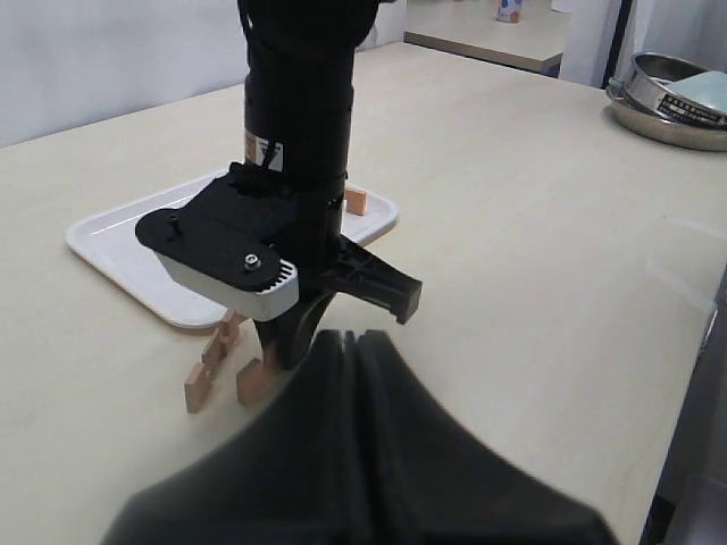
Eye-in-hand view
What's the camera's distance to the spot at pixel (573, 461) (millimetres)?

313 millimetres from the camera.

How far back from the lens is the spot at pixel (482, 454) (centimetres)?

About 7.4 centimetres from the camera.

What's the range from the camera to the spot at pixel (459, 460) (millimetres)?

I'd estimate 70 millimetres.

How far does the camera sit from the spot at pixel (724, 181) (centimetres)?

61.5 centimetres.

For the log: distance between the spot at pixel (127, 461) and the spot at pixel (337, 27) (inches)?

roughly 10.2 inches

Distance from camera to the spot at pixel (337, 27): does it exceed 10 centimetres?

yes

